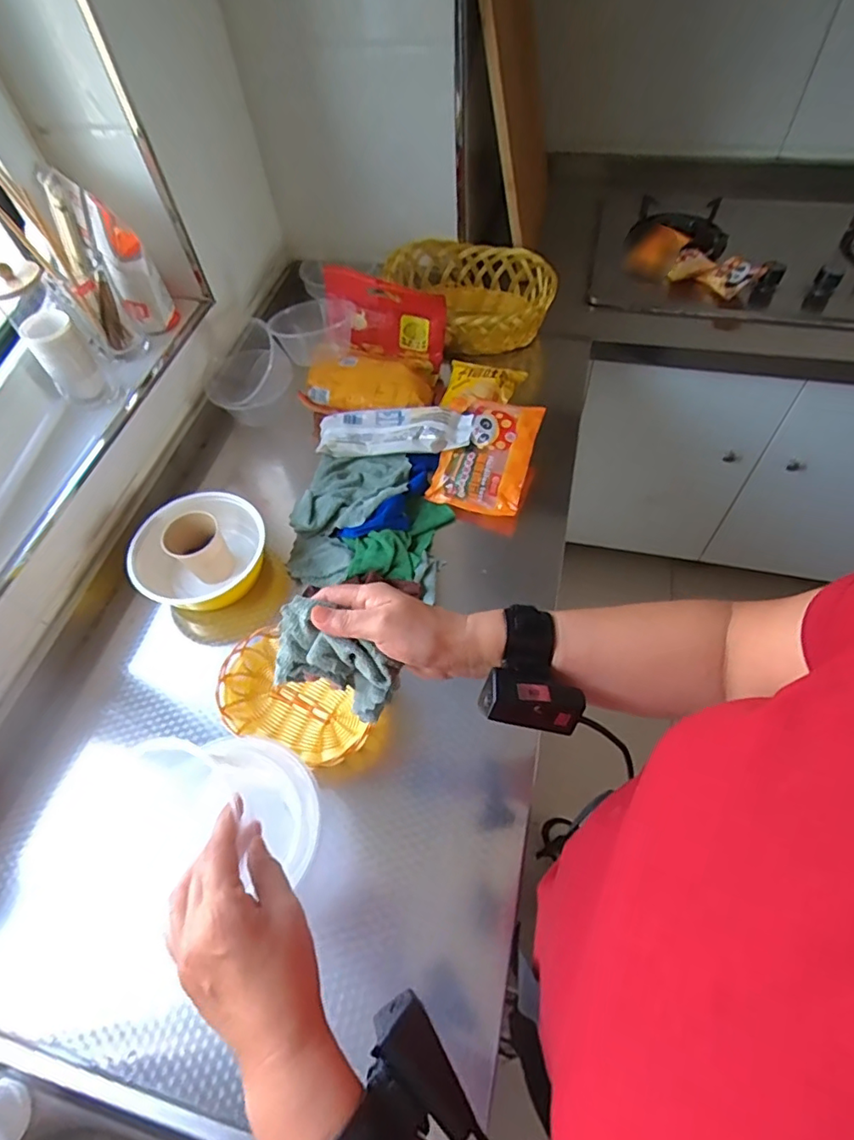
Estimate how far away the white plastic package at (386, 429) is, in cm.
83.8
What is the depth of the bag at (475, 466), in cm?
80.6
